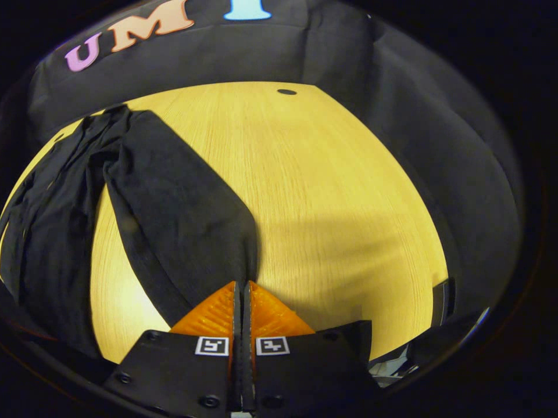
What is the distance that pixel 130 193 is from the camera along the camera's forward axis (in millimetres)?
185

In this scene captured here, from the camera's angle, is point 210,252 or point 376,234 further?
point 376,234

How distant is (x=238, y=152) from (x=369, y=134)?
0.288m

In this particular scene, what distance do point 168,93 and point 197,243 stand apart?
1.988 feet

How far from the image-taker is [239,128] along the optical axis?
0.308 meters

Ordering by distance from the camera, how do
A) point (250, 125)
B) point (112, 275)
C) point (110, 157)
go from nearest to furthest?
point (112, 275) → point (110, 157) → point (250, 125)

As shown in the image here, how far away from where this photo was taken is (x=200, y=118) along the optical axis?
32.8 centimetres

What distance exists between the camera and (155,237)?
163mm

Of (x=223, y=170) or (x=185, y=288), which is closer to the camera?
(x=185, y=288)

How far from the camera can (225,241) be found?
6.73 inches

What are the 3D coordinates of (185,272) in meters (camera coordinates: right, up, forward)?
(-0.083, -0.065, 0.149)

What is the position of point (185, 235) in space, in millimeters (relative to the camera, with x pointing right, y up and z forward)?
(-91, -29, 170)

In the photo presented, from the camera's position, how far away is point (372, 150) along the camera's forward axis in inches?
12.59

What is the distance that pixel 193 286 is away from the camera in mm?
143

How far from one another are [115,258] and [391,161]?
46.3cm

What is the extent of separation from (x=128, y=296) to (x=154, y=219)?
0.102m

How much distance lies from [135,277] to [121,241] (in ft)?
0.157

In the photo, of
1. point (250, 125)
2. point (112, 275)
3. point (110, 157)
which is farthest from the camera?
point (250, 125)

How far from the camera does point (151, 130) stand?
0.871 feet

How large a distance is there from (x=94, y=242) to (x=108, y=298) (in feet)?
0.283

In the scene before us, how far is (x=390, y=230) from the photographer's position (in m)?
0.219

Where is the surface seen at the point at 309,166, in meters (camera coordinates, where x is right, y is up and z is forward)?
(0.044, 0.067, 0.262)
